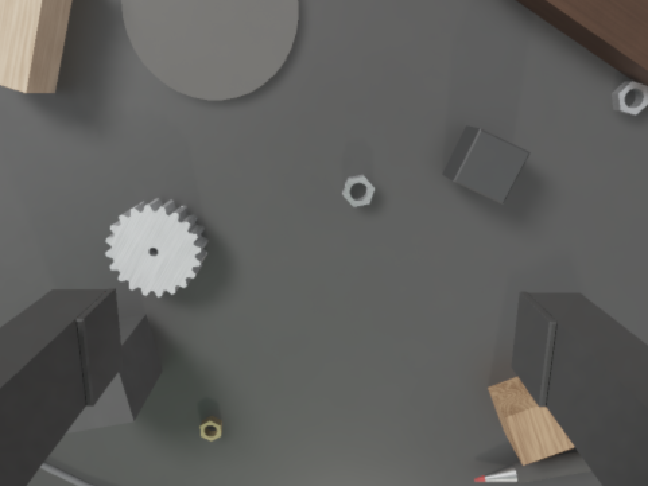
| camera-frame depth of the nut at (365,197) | 32.6 cm. |
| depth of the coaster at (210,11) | 30.4 cm. |
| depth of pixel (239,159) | 32.7 cm. |
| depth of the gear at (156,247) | 31.8 cm. |
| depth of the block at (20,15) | 27.7 cm. |
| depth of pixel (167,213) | 31.7 cm. |
